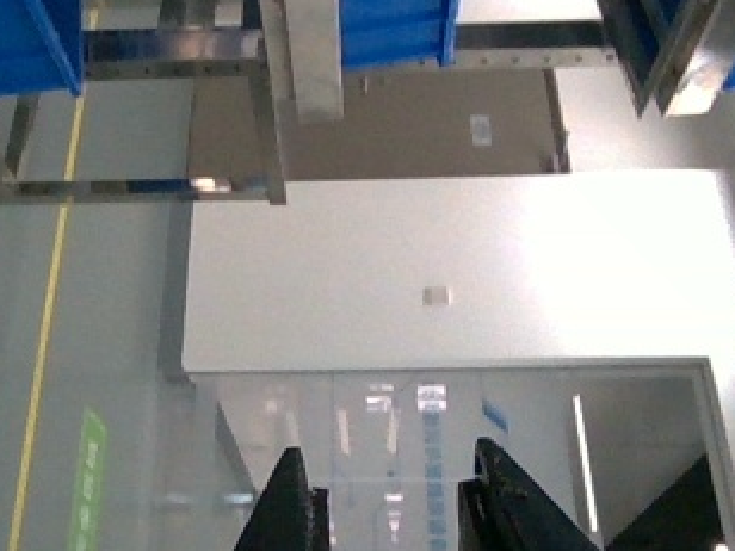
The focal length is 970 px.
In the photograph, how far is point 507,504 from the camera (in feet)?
0.300

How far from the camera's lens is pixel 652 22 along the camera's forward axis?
1.490 meters

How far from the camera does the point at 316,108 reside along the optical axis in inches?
56.31

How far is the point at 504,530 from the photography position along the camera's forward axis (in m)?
0.088
